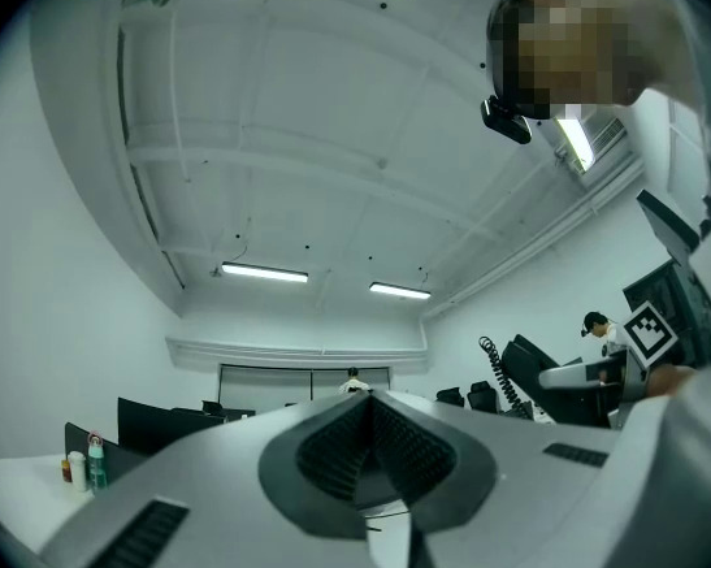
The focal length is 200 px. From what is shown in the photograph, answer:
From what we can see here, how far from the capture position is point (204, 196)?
2.171 metres

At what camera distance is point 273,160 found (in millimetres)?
1811

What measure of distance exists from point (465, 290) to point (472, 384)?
1.821 metres

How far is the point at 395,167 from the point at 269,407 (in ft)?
14.606

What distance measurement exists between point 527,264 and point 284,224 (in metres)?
3.993

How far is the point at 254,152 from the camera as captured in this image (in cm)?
172.1

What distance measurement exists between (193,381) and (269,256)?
2755mm

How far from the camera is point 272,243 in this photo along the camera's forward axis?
9.859 feet

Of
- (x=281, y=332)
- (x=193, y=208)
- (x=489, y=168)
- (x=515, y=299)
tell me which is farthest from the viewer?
(x=281, y=332)

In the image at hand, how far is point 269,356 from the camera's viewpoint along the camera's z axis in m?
3.265

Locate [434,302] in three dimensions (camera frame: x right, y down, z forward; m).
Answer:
(1.904, 0.431, 4.478)

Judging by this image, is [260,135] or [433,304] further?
[433,304]

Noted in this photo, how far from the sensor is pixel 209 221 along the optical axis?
249.6 cm

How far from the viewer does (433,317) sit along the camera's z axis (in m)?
4.544

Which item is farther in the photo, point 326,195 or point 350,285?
point 350,285

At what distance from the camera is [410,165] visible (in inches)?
82.25

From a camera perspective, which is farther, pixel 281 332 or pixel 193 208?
pixel 281 332

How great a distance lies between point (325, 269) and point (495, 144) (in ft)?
10.029

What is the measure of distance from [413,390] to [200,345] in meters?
4.536

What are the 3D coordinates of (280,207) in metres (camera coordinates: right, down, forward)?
(-1.018, -1.037, 2.491)

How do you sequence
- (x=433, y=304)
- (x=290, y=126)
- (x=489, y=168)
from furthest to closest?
1. (x=433, y=304)
2. (x=489, y=168)
3. (x=290, y=126)

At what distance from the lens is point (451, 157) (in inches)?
77.65

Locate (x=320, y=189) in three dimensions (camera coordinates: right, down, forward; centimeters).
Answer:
(-44.5, -119.3, 233.1)
